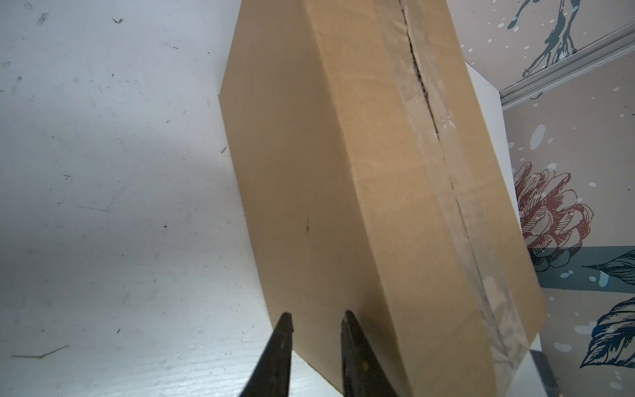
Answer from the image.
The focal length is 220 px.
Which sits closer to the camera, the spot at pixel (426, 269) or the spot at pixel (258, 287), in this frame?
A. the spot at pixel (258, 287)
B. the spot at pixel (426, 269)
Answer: B.
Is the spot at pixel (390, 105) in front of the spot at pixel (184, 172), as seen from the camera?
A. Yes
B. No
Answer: A.
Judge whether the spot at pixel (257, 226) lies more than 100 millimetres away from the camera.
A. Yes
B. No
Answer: A.
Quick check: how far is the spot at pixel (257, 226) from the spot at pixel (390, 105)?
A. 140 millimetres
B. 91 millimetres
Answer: A.
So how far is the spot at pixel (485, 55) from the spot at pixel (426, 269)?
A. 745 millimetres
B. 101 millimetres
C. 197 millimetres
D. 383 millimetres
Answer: A.
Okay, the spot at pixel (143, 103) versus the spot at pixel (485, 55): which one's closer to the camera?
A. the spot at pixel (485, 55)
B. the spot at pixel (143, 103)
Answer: B.
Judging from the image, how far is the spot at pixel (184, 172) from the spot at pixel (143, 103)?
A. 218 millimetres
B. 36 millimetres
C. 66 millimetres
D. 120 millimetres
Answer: C.
